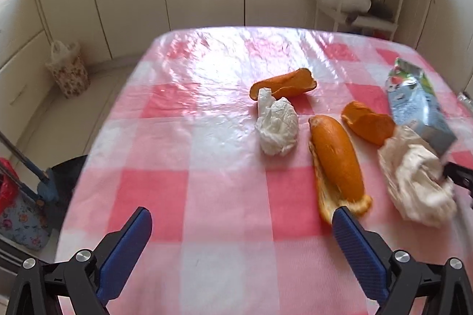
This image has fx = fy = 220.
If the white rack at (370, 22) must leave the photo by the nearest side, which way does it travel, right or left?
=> right
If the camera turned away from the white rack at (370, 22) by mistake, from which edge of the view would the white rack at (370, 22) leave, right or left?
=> right
